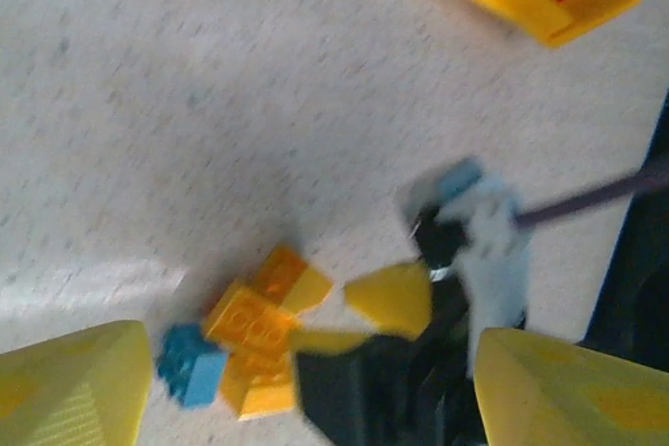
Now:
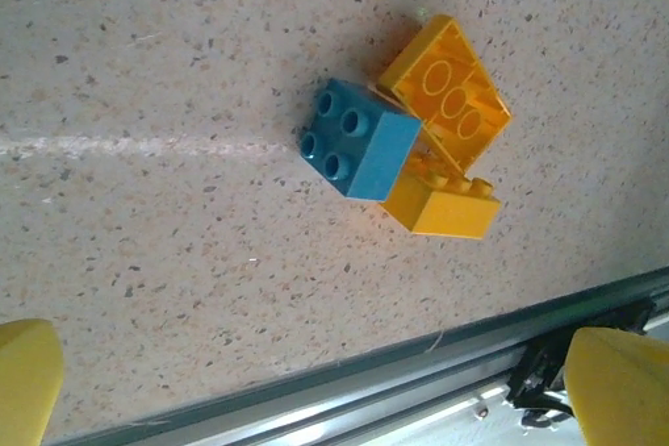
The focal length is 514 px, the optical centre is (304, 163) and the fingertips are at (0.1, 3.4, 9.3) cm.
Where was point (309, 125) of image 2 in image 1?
[162, 356]
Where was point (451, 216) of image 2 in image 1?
[268, 399]
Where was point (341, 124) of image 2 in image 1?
[176, 361]
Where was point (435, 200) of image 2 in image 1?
[252, 394]
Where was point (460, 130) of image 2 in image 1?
[268, 340]
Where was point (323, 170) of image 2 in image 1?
[168, 390]
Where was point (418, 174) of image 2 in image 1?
[242, 374]
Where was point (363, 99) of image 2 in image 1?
[188, 344]
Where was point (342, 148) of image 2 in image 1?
[177, 376]
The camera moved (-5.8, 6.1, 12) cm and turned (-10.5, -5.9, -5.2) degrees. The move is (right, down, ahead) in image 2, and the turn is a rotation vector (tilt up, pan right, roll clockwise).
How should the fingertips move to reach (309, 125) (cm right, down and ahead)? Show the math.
Match in image 1: (162, 356)
Lens distortion: small
With the camera's turn undone = (162, 356) rotated by (10.5, 5.9, 5.2) degrees = (211, 241)
Shift in y = 241 - 125 = 116 px
Pixels from centre = 241 - 163 = 78 px
Depth = (focal length * move down - pixels from centre * move ahead) / shift = (514 * 6.1 - 78 * 12) / 116 = (3135.4 - 936) / 116 = 2199.4 / 116 = 19.0 cm
Right of the camera = (x - centre x) * depth / focal length = (309 - 304) * 19.0 / 514 = 0.2 cm
Down from the camera = (y - centre y) * depth / focal length = (125 - 163) * 19.0 / 514 = -1.4 cm
From the fingertips = (right, down, depth) - fingertips = (0.2, -1.4, 19.0) - (0.1, 3.4, 9.3) = (0.1, -4.8, 9.7) cm
Is that point where the fingertips would close? no
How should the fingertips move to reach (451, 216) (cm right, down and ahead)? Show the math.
Match in image 1: (268, 399)
Lens distortion: small
With the camera's turn undone = (268, 399) rotated by (10.5, 5.9, 5.2) degrees = (306, 291)
Shift in x = 306 - 451 = -145 px
Pixels from centre = 306 - 304 = 2 px
Depth = (focal length * move right - pixels from centre * move ahead) / shift = (514 * (-5.8) - 2 * 12) / (-145) = (-2981.2 - 24) / (-145) = -3005.2 / (-145) = 20.7 cm
Right of the camera = (x - centre x) * depth / focal length = (451 - 304) * 20.7 / 514 = 5.9 cm
Down from the camera = (y - centre y) * depth / focal length = (216 - 163) * 20.7 / 514 = 2.1 cm
From the fingertips = (right, down, depth) - fingertips = (5.9, 2.1, 20.7) - (0.1, 3.4, 9.3) = (5.8, -1.3, 11.4) cm
Is that point where the fingertips would close? no
